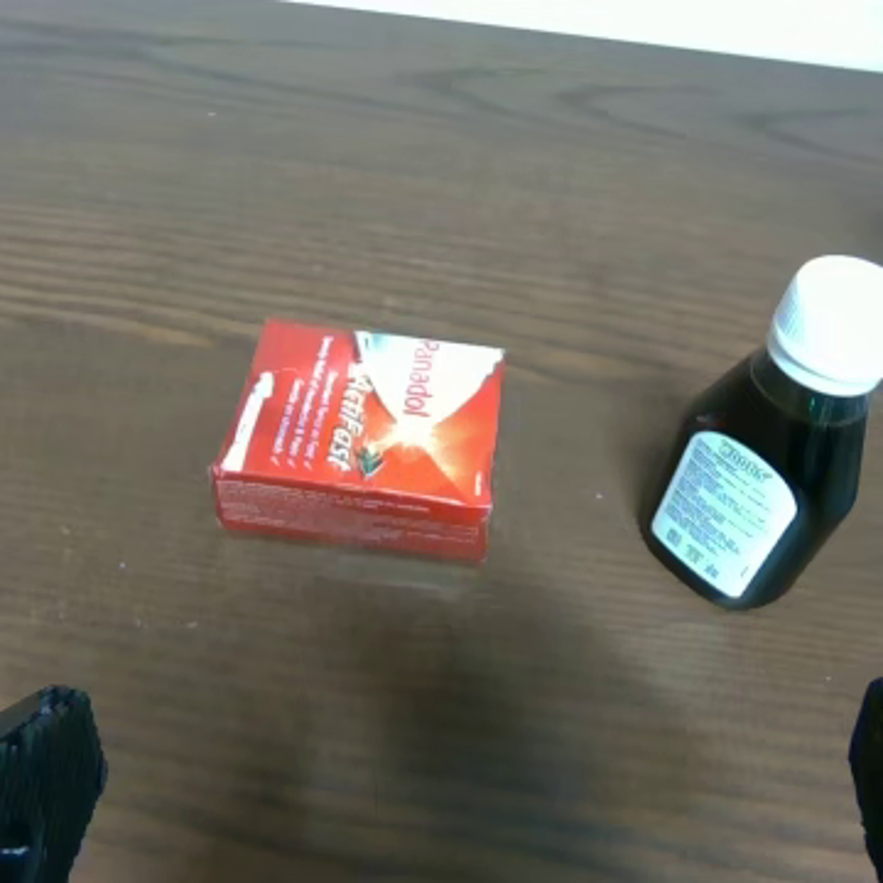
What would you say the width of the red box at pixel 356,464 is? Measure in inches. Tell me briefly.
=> Looks like 3.1 inches.
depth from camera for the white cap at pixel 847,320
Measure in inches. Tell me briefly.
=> About 7.2 inches.
